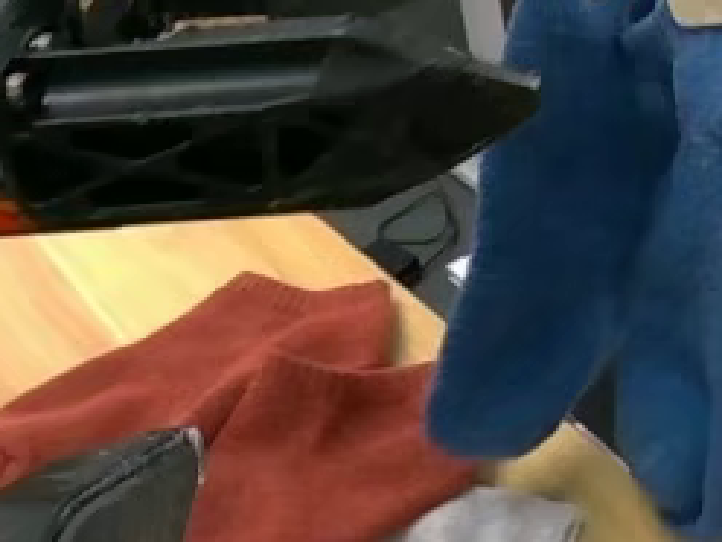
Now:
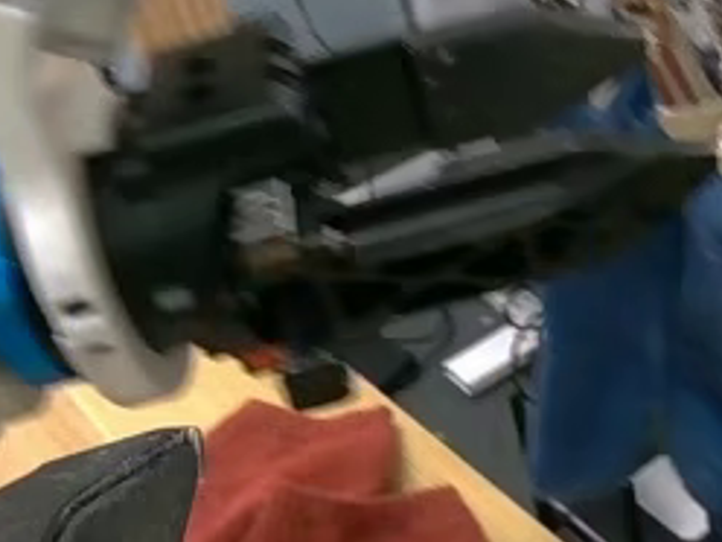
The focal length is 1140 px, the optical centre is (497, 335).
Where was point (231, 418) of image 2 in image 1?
[223, 288]
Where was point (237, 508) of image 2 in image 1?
[228, 378]
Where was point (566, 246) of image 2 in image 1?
moved
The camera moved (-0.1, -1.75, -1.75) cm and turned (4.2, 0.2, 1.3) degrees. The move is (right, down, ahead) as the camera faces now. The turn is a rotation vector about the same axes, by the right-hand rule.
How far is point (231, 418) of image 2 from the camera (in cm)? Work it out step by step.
In image 1: (223, 288)
Lens distortion: small
With the camera's turn undone = (223, 288) rotated by (-4.2, -0.2, -1.3) degrees = (219, 378)
Parallax in y = 378 - 418 = -40 px
Pixels from centre = 378 - 335 = 43 px
Depth = (focal length * move down - pixels from centre * move ahead) / parallax = (1140 * (-1.75) - 43 * (-1.75)) / (-40) = (-1995 - (-75.25)) / (-40) = -1919.75 / (-40) = 48.0 cm
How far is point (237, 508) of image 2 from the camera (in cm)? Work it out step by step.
In image 1: (228, 378)
Lens distortion: small
With the camera's turn undone = (228, 378) rotated by (-4.2, -0.2, -1.3) degrees = (224, 468)
Parallax in y = 468 - 508 = -40 px
Pixels from centre = 468 - 335 = 133 px
Depth = (focal length * move down - pixels from centre * move ahead) / parallax = (1140 * (-1.75) - 133 * (-1.75)) / (-40) = (-1995 - (-232.75)) / (-40) = -1762.25 / (-40) = 44.1 cm
